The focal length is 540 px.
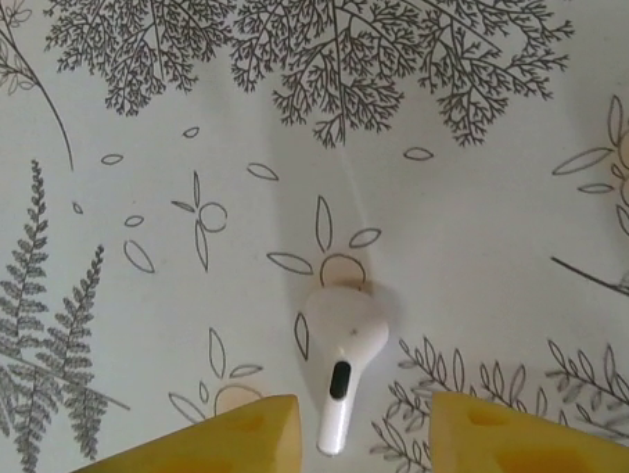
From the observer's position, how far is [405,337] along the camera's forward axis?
0.106 m

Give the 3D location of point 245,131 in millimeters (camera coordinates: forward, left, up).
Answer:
(117, 15, 23)

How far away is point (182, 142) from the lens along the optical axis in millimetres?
122

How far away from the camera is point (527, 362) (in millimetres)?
98

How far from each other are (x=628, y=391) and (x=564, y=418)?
0.040 feet

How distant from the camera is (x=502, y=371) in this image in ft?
0.328

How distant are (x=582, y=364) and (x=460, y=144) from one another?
0.151 feet

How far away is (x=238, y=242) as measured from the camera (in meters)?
0.118

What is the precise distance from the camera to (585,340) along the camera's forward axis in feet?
0.311

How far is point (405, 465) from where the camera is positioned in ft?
0.351

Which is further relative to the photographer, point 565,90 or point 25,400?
point 25,400

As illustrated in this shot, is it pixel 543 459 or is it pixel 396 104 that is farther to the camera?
pixel 396 104

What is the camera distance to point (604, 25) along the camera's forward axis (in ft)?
0.301

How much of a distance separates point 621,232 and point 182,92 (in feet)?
0.311

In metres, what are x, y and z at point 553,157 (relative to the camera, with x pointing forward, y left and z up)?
(0.096, -0.044, 0.014)

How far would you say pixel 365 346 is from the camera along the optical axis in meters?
0.108

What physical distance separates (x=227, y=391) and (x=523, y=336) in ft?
0.206

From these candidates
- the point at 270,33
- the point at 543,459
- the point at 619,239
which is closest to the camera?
the point at 543,459

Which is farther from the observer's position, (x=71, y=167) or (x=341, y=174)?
(x=71, y=167)

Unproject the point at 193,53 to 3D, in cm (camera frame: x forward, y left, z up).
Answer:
(12.1, 2.7, 4.1)

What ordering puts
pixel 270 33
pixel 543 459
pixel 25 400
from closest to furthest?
pixel 543 459 → pixel 270 33 → pixel 25 400

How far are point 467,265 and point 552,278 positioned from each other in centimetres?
1.5

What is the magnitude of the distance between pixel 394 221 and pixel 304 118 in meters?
0.029
